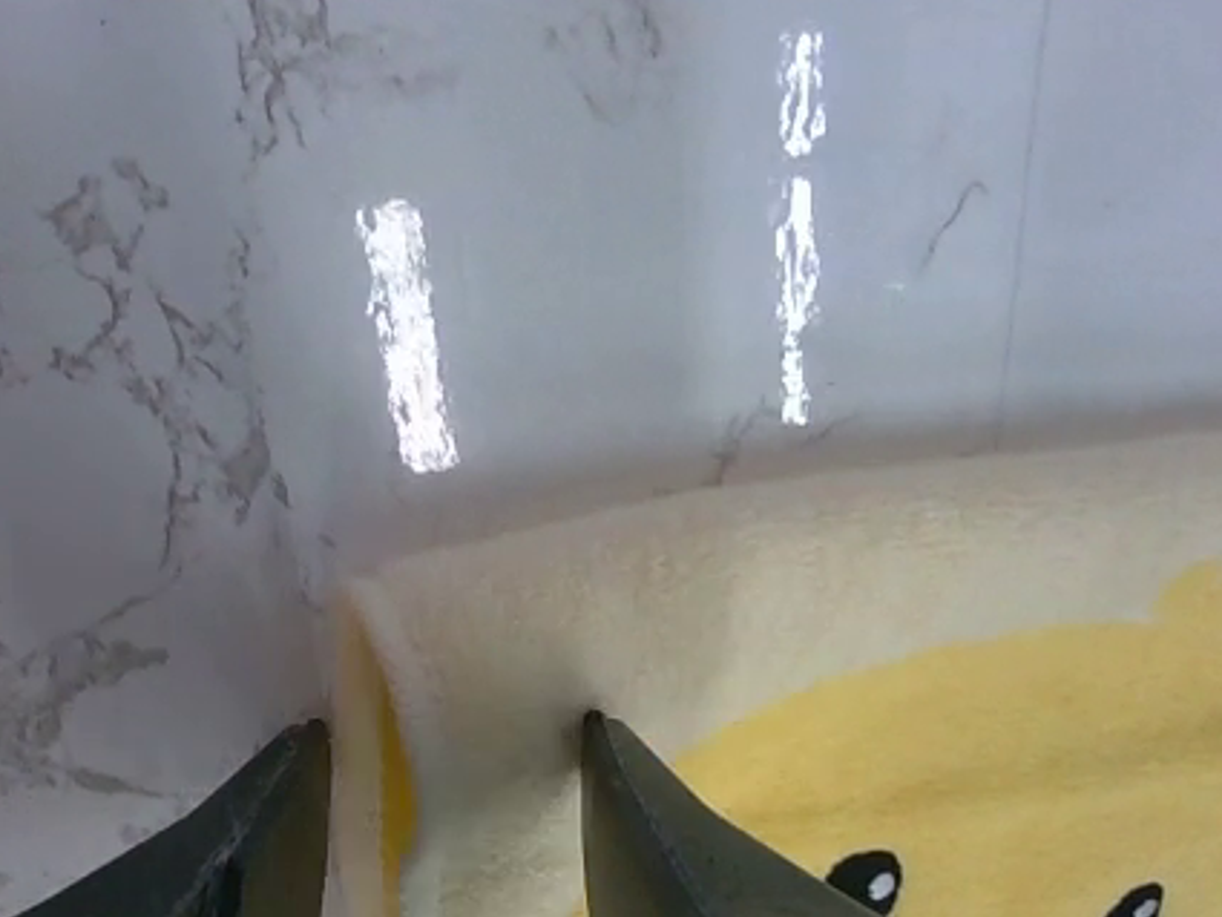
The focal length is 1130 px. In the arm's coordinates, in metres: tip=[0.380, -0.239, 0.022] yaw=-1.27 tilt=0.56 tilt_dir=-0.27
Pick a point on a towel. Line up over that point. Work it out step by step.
Towel: pixel (1036, 699)
Spot straight below the gripper: (440, 731)
Error right in the image ≈ 0.104 m
Error up in the image ≈ -0.013 m, after correcting for the viewing angle (in raw pixels, the point is above the landing spot)
Image right, in the arm's axes = (cos(yaw), sin(yaw)) = (cos(-1.27), sin(-1.27)) = (0.296, -0.955)
Image up, in the arm's axes = (-sin(yaw), cos(yaw)) = (0.955, 0.296)
Move = error right × image right + error up × image up = 0.104 × (0.296, -0.955) + (-0.013) × (0.955, 0.296) = (0.018, -0.103) m
New position = tip + move = (0.380, -0.239) + (0.018, -0.103) = (0.398, -0.342) m
Distance to move = √(0.018² + (-0.103)²) = 0.105 m
Lined up before moving (within 0.02 m)? 0.105 ≥ 0.02, so no
